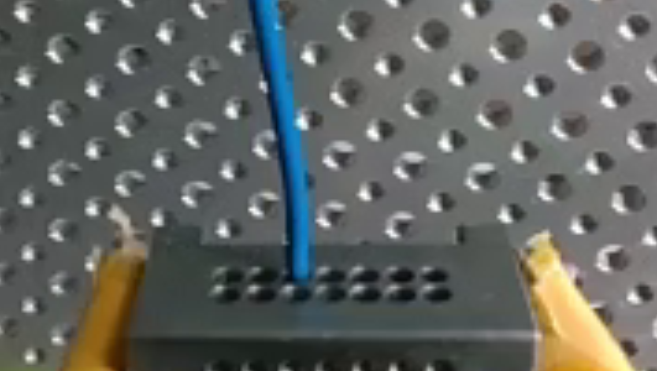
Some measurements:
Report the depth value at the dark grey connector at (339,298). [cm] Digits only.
11.8
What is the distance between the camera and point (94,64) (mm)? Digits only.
310
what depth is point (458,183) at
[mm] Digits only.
314
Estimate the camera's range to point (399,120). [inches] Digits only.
12.1
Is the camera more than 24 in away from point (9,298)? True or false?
False.
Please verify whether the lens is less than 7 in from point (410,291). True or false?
True.
